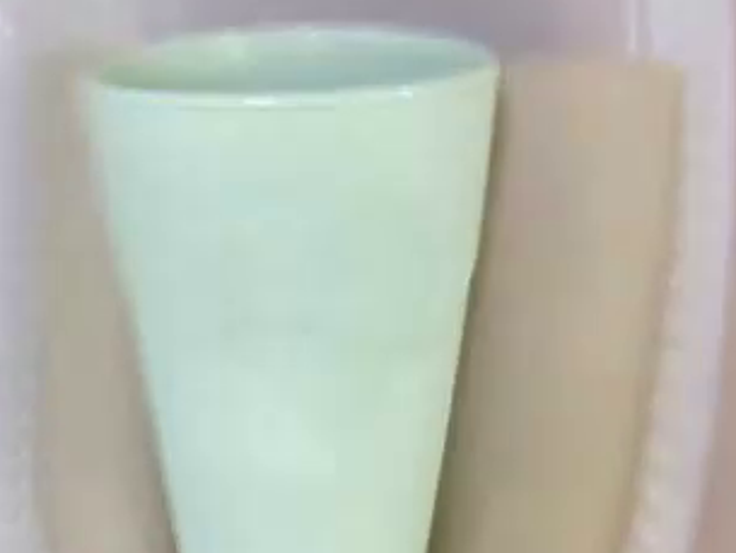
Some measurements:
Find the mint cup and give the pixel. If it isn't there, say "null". 293,339
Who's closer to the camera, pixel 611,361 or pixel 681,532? pixel 611,361
